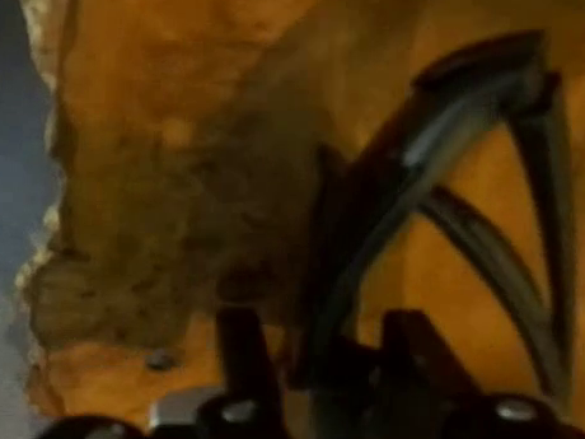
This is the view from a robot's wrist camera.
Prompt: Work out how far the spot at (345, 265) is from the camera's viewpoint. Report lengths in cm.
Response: 16.1 cm.

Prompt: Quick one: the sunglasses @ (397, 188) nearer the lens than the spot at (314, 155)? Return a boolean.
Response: True

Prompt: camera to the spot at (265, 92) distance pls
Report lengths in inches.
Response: 6.5 in.

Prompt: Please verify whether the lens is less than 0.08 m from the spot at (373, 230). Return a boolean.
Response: False

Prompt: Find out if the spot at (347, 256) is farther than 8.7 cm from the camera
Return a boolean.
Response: True

